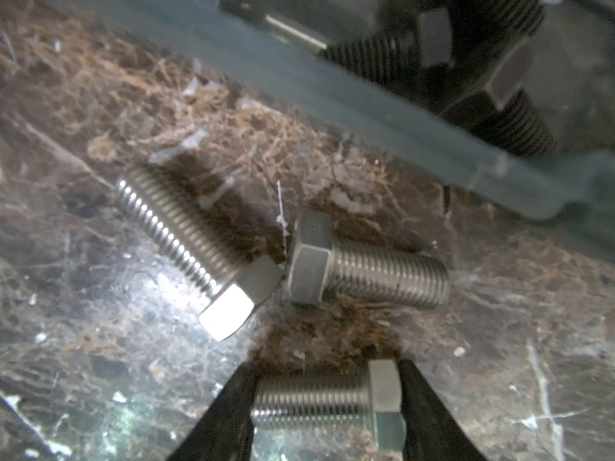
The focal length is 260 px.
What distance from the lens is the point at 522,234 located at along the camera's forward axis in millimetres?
86

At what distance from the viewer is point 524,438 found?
0.337 ft

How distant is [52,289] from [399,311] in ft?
0.399

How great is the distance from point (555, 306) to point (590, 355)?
2.7cm

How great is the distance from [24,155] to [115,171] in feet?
0.089

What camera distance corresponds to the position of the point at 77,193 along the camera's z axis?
8.9 cm

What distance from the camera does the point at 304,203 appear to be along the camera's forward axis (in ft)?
0.284

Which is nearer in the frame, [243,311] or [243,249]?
[243,311]

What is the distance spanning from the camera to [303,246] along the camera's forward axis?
0.211ft

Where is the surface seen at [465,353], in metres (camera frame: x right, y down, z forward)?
(0.061, 0.044, 0.096)

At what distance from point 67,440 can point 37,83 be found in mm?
121

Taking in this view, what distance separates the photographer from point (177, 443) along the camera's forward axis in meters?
0.108

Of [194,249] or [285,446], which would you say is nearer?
[194,249]

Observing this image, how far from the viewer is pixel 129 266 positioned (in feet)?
0.306

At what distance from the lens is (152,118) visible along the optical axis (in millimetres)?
83

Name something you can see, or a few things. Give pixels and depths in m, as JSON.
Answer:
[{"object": "silver hex-head steel screw", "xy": [319, 402], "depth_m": 0.085}]

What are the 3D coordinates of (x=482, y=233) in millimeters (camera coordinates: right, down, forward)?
(61, 1, 86)
